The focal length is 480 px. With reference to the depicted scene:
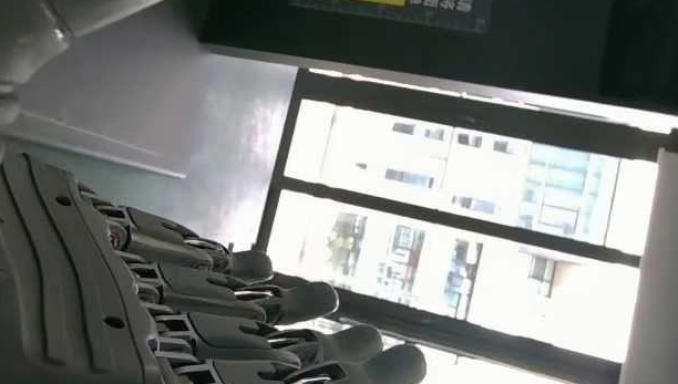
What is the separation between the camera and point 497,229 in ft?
7.043

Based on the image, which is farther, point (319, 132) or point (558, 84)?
point (319, 132)

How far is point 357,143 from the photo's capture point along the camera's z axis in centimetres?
230.8

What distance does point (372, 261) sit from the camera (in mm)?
2244

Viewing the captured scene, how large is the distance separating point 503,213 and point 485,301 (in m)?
0.400

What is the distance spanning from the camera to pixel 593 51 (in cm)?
44.4

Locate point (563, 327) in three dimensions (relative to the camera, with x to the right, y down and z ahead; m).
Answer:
(0.948, 0.572, 2.057)

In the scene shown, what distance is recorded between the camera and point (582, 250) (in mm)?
2068

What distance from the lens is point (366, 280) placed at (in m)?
2.241

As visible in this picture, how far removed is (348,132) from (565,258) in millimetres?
1117

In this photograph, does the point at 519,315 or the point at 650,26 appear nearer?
the point at 650,26

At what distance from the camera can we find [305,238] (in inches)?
90.93

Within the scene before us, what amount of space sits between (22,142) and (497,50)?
0.412m

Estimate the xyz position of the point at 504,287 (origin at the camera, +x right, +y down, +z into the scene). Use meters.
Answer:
(0.723, 0.417, 2.122)

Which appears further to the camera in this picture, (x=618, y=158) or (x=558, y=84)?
(x=618, y=158)

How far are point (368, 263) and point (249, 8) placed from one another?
183.3 centimetres

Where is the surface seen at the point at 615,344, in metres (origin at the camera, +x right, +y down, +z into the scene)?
(1.141, 0.632, 2.011)

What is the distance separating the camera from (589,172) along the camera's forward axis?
6.890 ft

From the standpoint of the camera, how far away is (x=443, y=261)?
7.173 ft

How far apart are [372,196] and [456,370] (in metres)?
0.854

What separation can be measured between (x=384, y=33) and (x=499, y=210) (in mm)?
1828
